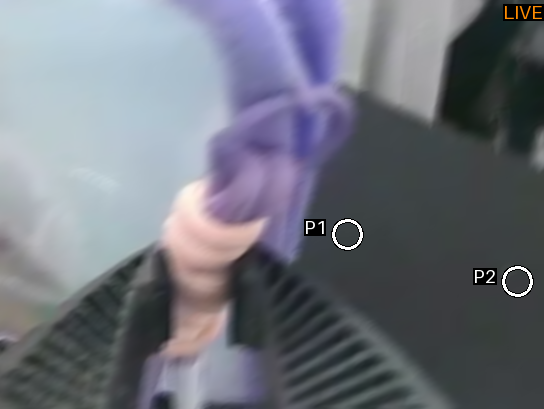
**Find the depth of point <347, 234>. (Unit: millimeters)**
~328 mm

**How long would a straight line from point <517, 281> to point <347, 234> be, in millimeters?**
~82 mm

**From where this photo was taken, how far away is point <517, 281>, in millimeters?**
~331 mm

